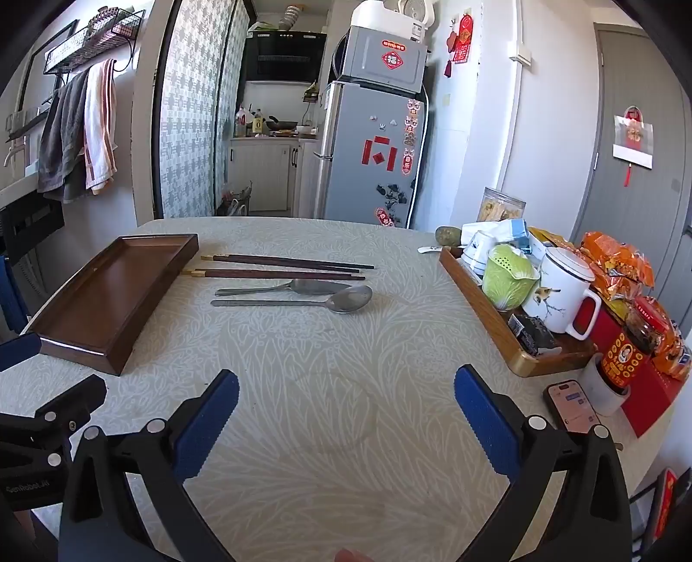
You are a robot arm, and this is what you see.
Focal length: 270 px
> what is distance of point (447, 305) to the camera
Its depth is about 34.6 centimetres.
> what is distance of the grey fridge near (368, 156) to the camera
Its depth is about 92.4 centimetres.
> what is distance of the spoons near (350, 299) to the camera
Its depth is about 31.1 centimetres.
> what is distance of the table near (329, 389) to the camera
Its depth is about 21.3 centimetres.
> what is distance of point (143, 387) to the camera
Its depth is about 17.2 centimetres.
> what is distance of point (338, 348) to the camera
Its depth is about 25.6 centimetres.
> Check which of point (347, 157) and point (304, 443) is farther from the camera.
That would be point (347, 157).
